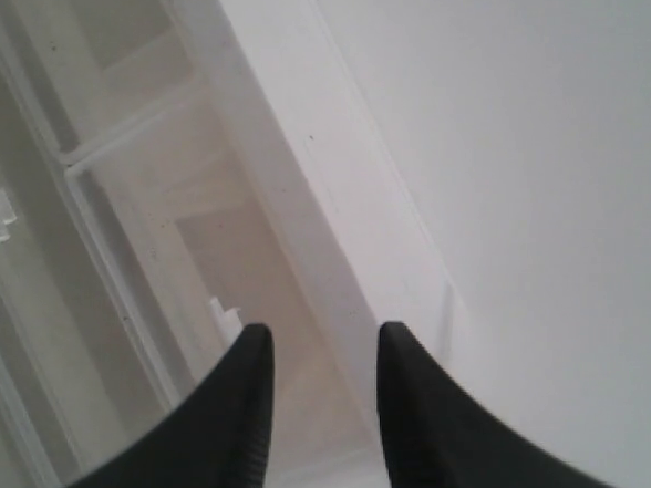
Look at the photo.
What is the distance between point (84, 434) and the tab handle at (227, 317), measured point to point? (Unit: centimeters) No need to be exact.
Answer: 9 cm
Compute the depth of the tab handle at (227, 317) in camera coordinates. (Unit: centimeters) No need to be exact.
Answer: I'd say 22 cm.
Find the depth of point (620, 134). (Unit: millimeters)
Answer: I'd estimate 361 mm.
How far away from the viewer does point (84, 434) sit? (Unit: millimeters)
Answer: The depth is 243 mm.
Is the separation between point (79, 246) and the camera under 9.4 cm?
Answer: No
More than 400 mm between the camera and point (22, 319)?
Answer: No
